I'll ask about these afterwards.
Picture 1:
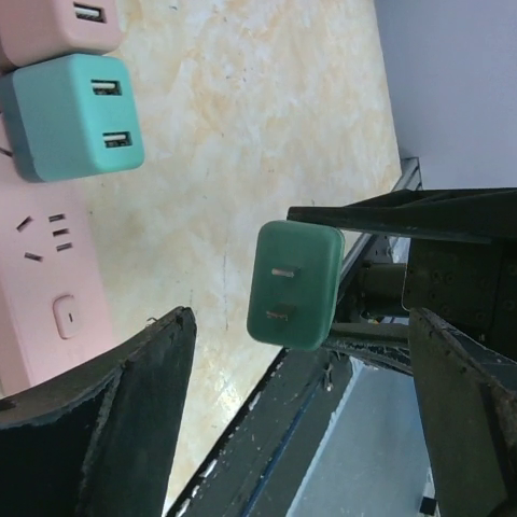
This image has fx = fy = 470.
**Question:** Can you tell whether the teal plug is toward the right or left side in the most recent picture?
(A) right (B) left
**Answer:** B

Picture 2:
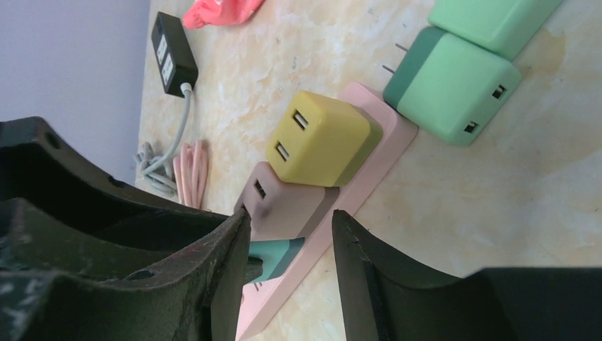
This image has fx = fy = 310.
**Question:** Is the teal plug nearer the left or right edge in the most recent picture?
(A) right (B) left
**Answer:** A

